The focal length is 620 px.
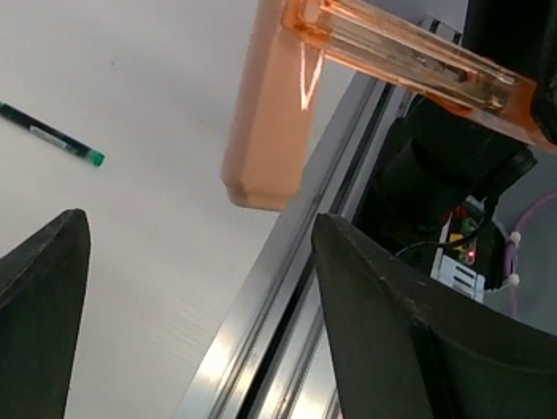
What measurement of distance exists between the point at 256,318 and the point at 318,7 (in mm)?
339

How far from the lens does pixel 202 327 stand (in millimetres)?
410

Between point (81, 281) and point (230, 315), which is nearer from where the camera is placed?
point (81, 281)

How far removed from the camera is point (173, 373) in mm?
385

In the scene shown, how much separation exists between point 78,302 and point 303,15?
79mm

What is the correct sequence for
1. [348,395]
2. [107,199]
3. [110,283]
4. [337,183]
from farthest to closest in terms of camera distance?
[337,183], [107,199], [110,283], [348,395]

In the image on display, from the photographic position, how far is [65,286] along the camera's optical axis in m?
0.123

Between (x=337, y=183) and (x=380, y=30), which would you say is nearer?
(x=380, y=30)

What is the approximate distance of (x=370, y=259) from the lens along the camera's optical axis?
0.379 feet

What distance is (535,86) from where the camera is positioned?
130 mm

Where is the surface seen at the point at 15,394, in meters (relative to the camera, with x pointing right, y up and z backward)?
(-0.040, -0.028, -0.094)

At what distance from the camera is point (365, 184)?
0.540m

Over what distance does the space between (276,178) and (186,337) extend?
0.994ft

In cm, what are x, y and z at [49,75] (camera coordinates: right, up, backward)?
(-18.5, 10.8, -47.9)

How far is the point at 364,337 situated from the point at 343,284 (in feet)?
0.058

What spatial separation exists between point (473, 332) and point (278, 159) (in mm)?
48

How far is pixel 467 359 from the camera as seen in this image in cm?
7.1

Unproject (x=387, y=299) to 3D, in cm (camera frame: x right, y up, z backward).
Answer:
(1.6, -1.3, -9.7)

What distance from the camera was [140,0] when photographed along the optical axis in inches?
22.54

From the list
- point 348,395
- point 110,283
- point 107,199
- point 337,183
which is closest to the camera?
point 348,395

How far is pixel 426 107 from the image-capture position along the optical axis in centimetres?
44.3

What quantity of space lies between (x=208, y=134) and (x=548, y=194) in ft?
1.119

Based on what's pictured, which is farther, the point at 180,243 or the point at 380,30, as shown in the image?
the point at 180,243
